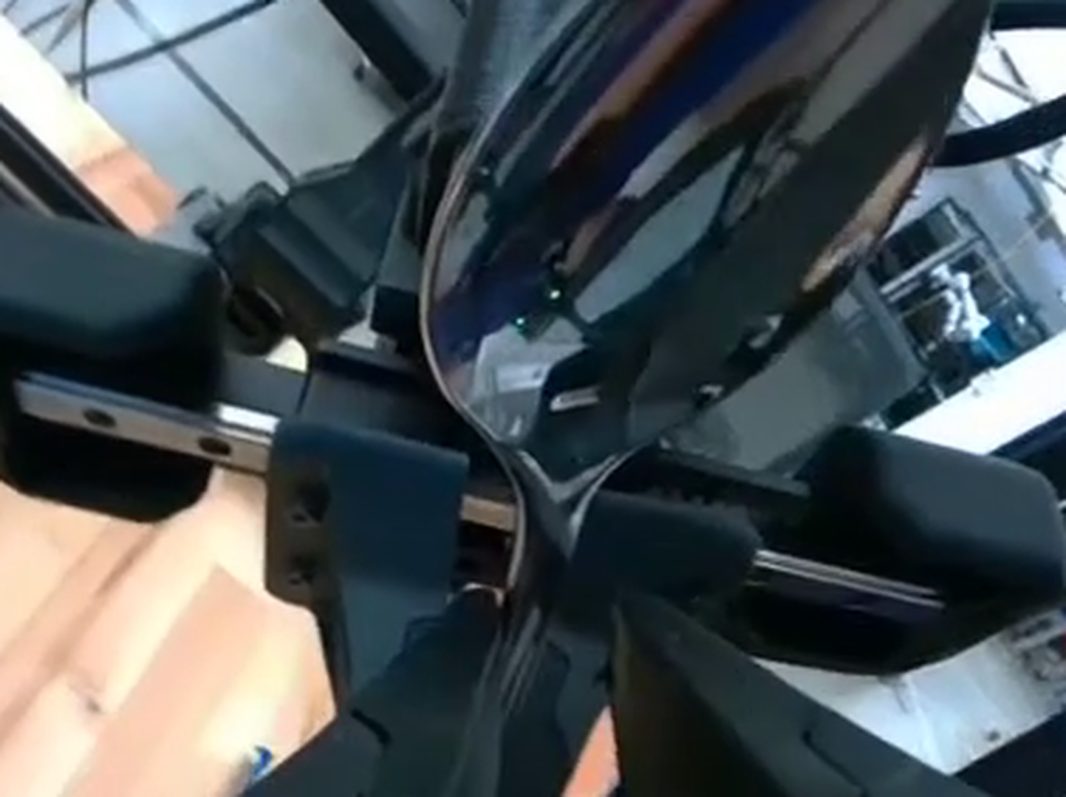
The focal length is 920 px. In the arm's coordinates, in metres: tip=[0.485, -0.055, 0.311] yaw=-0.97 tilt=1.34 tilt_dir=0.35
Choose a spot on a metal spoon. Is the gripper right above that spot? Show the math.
Metal spoon: pixel (697, 148)
Going straight down, the gripper lands: below the picture
Gap right in the picture ≈ -0.026 m
Gap up in the picture ≈ 0.026 m
Picture right, in the arm's axes = (cos(yaw), sin(yaw)) = (cos(-0.97), sin(-0.97)) = (0.565, -0.825)
Picture up, in the arm's axes = (-sin(yaw), cos(yaw)) = (0.825, 0.565)
Move = gap right · picture right + gap up · picture up = -0.026 · (0.565, -0.825) + 0.026 · (0.825, 0.565) = (0.007, 0.036) m
Target = tip + move = (0.485, -0.055) + (0.007, 0.036) = (0.492, -0.019) m
Distance to move = √(0.007² + 0.036²) = 0.037 m
Lined up (within 0.02 m)? 0.037 ≥ 0.02, so no
